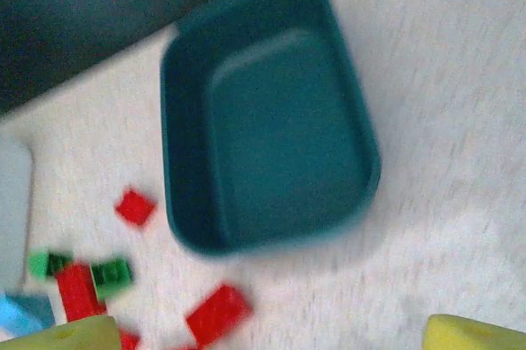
Since the blue lego at pixel x=24, y=315 won't move, the dark teal plastic tray at pixel x=270, y=151 must go to the left in the image to meet it.
The vertical direction in the picture that takes the dark teal plastic tray at pixel x=270, y=151 to the blue lego at pixel x=24, y=315 is down.
